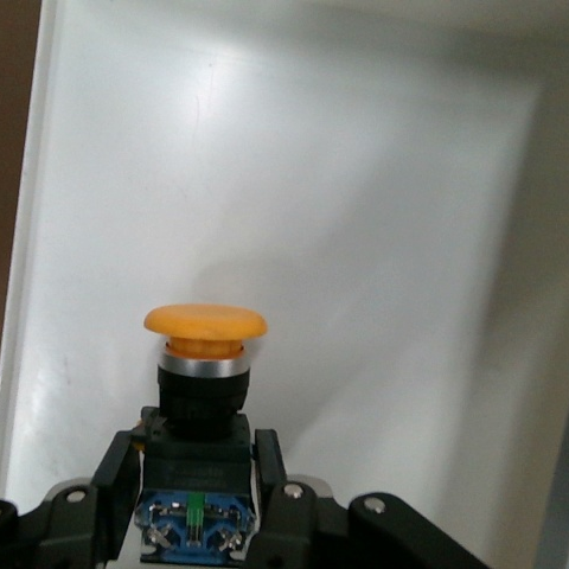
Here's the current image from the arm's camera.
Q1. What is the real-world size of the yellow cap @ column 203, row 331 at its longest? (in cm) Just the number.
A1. 3.7

